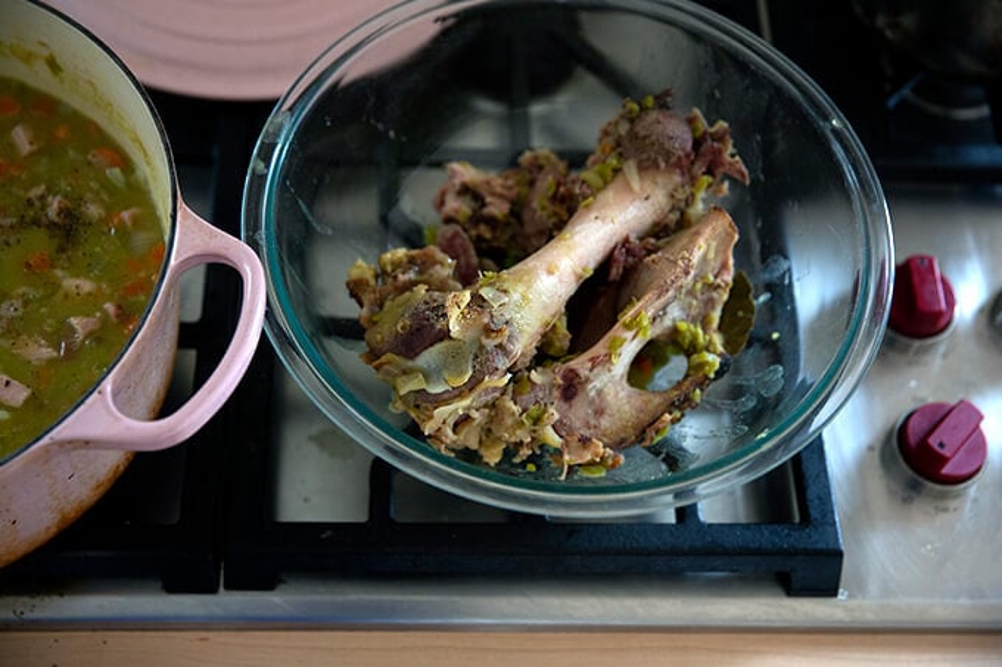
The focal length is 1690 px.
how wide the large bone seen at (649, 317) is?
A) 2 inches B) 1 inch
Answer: A)
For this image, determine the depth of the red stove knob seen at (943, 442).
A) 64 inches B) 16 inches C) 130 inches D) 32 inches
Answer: D)
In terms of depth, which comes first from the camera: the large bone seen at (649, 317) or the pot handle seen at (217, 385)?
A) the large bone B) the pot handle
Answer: B)
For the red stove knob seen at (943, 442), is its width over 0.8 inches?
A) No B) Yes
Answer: B)
